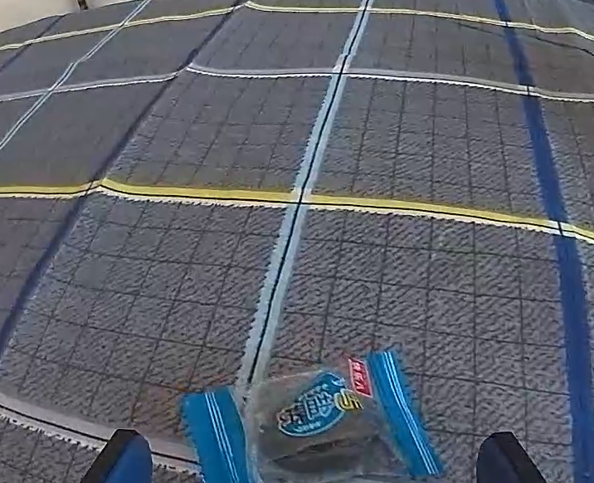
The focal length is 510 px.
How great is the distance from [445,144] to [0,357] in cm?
21.2

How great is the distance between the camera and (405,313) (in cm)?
16.6

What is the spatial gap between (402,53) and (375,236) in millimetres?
158

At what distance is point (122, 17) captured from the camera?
1.369 ft

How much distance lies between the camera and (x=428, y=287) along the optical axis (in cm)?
17.2

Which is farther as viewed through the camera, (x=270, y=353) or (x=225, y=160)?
(x=225, y=160)

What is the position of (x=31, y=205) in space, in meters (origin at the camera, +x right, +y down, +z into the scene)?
(-0.135, -0.021, 0.235)

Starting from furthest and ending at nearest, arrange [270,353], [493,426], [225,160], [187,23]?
1. [187,23]
2. [225,160]
3. [270,353]
4. [493,426]

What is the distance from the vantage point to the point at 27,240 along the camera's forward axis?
8.49 inches

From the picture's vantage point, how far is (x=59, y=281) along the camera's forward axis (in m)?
0.193

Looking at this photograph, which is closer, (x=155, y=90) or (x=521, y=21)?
(x=155, y=90)

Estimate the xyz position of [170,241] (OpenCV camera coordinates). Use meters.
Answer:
(-0.051, -0.001, 0.202)

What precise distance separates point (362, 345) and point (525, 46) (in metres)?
0.250

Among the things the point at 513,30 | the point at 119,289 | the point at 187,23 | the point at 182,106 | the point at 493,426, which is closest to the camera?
the point at 493,426

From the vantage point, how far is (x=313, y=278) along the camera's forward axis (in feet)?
0.591

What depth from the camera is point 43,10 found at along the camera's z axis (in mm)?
626

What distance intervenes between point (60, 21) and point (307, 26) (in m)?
0.283

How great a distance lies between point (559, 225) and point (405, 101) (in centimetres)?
10.7

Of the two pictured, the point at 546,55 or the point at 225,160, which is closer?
the point at 225,160

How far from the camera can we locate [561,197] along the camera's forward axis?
19.6 cm

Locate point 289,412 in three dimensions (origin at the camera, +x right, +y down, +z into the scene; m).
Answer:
(-0.002, 0.044, 0.126)

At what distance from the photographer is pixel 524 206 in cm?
19.5

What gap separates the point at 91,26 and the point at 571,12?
413mm
